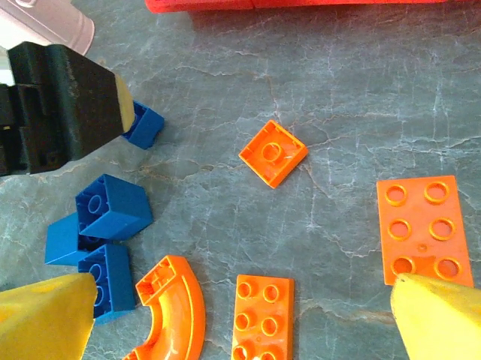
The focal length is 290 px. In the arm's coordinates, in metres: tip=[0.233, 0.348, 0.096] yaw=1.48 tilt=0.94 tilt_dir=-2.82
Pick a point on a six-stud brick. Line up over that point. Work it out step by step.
Six-stud brick: at (263, 311)
Spot straight below the gripper: (315, 290)
Error right in the image: about -0.026 m
Error up in the image: about -0.010 m
Image right, in the arm's axes = (cos(yaw), sin(yaw)) = (cos(1.48), sin(1.48)) = (0.091, 0.996)
Image up, in the arm's axes = (-sin(yaw), cos(yaw)) = (-0.996, 0.091)
Move = error right * image right + error up * image up = -0.026 * (0.091, 0.996) + (-0.010) * (-0.996, 0.091) = (0.008, -0.027) m
Goal = tip + move = (0.233, 0.348) + (0.008, -0.027) = (0.241, 0.321) m
Distance to move = sqrt(0.008^2 + (-0.027)^2) = 0.028 m
Lined up to begin with (within 0.02 m)? 0.028 >= 0.02, so no
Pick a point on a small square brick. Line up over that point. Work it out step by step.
Small square brick: at (273, 153)
Spot straight below the gripper: (315, 290)
Error right in the image: about -0.015 m
Error up in the image: about 0.081 m
Image right, in the arm's axes = (cos(yaw), sin(yaw)) = (cos(1.48), sin(1.48)) = (0.091, 0.996)
Image up, in the arm's axes = (-sin(yaw), cos(yaw)) = (-0.996, 0.091)
Move = error right * image right + error up * image up = -0.015 * (0.091, 0.996) + 0.081 * (-0.996, 0.091) = (-0.082, -0.008) m
Goal = tip + move = (0.233, 0.348) + (-0.082, -0.008) = (0.151, 0.340) m
Distance to move = sqrt((-0.082)^2 + (-0.008)^2) = 0.082 m
Lined up to begin with (within 0.02 m)? 0.082 >= 0.02, so no
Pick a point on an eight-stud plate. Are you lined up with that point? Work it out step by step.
Eight-stud plate: at (419, 229)
Spot straight below the gripper: (315, 290)
Error right in the image: about 0.054 m
Error up in the image: about 0.024 m
Image right, in the arm's axes = (cos(yaw), sin(yaw)) = (cos(1.48), sin(1.48)) = (0.091, 0.996)
Image up, in the arm's axes = (-sin(yaw), cos(yaw)) = (-0.996, 0.091)
Move = error right * image right + error up * image up = 0.054 * (0.091, 0.996) + 0.024 * (-0.996, 0.091) = (-0.019, 0.056) m
Goal = tip + move = (0.233, 0.348) + (-0.019, 0.056) = (0.214, 0.404) m
Distance to move = sqrt((-0.019)^2 + 0.056^2) = 0.059 m
Lined up (within 0.02 m)? 0.059 >= 0.02, so no
